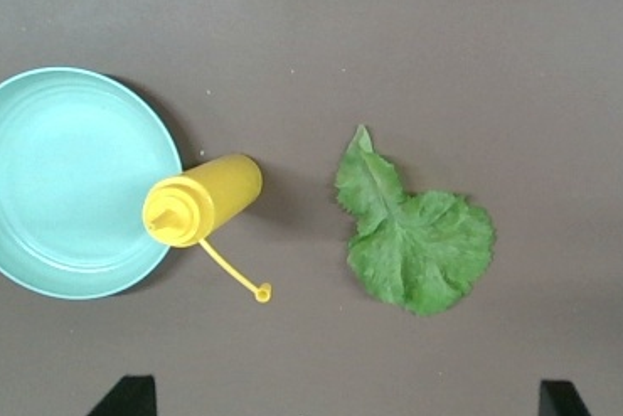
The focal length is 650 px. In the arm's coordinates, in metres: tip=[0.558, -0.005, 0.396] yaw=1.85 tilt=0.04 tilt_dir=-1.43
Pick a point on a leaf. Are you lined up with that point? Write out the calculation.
Leaf: pixel (420, 248)
Going straight down, the gripper lands at: (398, 178)
Error right in the picture ≈ 0.018 m
Error up in the picture ≈ -0.060 m
Picture right, in the arm's axes = (cos(yaw), sin(yaw)) = (cos(1.85), sin(1.85)) = (-0.276, 0.961)
Picture up, in the arm's axes = (-sin(yaw), cos(yaw)) = (-0.961, -0.276)
Move = error right * picture right + error up * picture up = 0.018 * (-0.276, 0.961) + (-0.060) * (-0.961, -0.276) = (0.053, 0.034) m
Goal = tip + move = (0.558, -0.005) + (0.053, 0.034) = (0.611, 0.029) m
Distance to move = sqrt(0.053^2 + 0.034^2) = 0.063 m
Lined up (within 0.02 m)? 0.063 >= 0.02, so no
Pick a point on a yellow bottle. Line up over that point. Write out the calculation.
Yellow bottle: pixel (196, 201)
Going straight down, the gripper lands at: (398, 178)
Error right in the picture ≈ -0.126 m
Error up in the picture ≈ 0.005 m (as if seen from straight overhead; perspective puts the point's pixel below the landing spot)
Picture right, in the arm's axes = (cos(yaw), sin(yaw)) = (cos(1.85), sin(1.85)) = (-0.276, 0.961)
Picture up, in the arm's axes = (-sin(yaw), cos(yaw)) = (-0.961, -0.276)
Move = error right * picture right + error up * picture up = -0.126 * (-0.276, 0.961) + 0.005 * (-0.961, -0.276) = (0.030, -0.122) m
Goal = tip + move = (0.558, -0.005) + (0.030, -0.122) = (0.588, -0.127) m
Distance to move = sqrt(0.030^2 + (-0.122)^2) = 0.126 m
Lined up before the move (within 0.02 m)? 0.126 >= 0.02, so no
